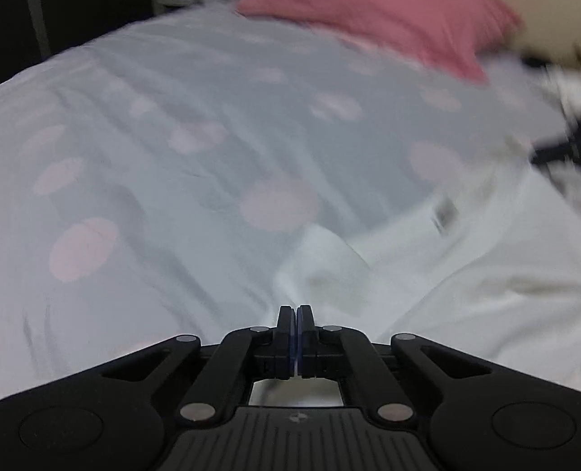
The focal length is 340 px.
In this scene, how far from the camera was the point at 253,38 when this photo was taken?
26.67 inches

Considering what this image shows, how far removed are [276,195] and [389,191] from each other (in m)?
0.103

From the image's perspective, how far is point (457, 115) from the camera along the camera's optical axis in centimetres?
41.2

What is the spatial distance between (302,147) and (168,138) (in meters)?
0.163

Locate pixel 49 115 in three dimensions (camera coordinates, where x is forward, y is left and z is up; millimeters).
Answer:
(471, 443, 220)

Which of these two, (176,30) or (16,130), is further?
(176,30)

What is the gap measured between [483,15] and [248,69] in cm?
57.5

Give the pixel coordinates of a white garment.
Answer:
[498, 293]

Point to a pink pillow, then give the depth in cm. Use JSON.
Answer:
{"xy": [377, 14], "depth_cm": 59.9}

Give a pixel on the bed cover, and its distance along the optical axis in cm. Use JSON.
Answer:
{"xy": [205, 135], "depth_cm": 37.1}

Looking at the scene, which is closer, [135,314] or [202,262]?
[135,314]

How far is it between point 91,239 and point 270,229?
163 millimetres

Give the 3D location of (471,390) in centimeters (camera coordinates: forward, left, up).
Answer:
(6.3, -4.2, -3.6)

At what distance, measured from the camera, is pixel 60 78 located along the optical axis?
63.4cm

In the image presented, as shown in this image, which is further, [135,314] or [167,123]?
[167,123]

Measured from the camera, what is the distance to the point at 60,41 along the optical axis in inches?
56.18

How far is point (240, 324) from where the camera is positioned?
0.694ft

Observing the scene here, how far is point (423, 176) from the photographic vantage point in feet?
1.027

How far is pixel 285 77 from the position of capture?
0.489m

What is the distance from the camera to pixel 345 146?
34.8 centimetres
